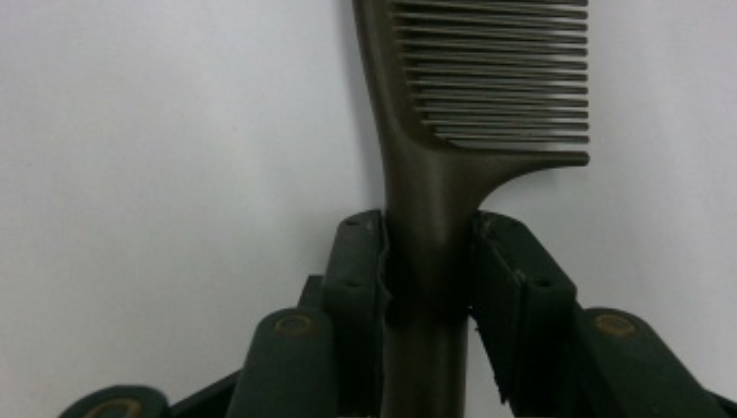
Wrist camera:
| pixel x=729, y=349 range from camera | 12.4 cm. |
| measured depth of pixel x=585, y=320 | 6.7 cm. |
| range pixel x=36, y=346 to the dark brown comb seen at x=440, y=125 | 10.0 cm. |
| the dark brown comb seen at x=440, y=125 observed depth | 8.4 cm. |
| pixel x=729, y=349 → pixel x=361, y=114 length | 11.8 cm. |
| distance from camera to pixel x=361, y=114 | 10.6 cm. |
